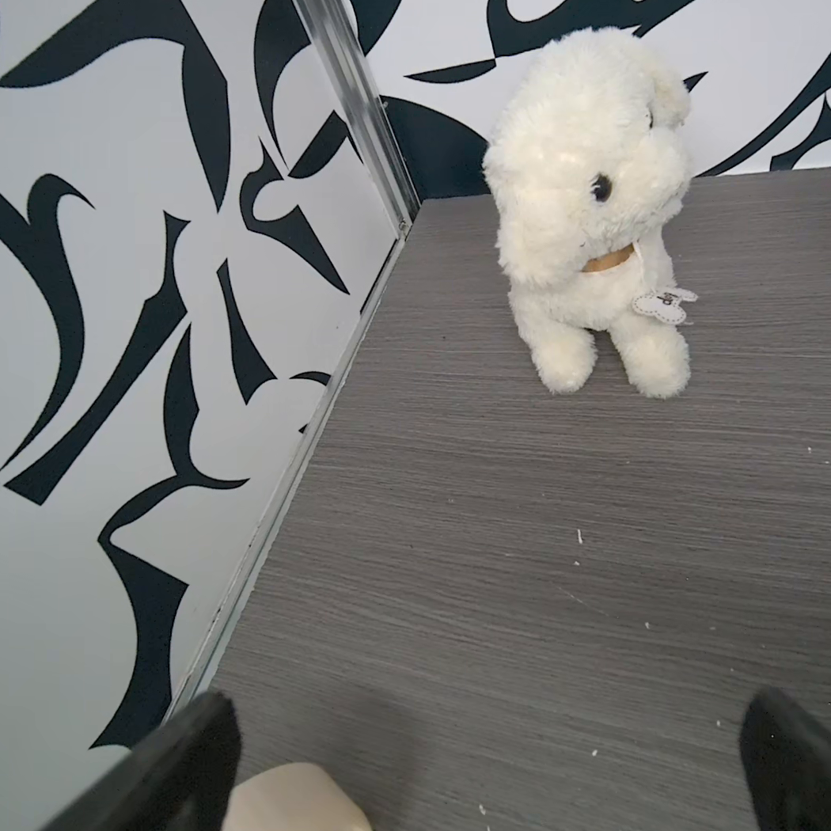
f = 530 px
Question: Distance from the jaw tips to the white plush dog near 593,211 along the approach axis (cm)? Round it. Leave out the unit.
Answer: 25

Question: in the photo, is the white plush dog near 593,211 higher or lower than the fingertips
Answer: higher

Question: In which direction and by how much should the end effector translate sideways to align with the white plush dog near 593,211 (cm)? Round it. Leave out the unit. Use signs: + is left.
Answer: -6

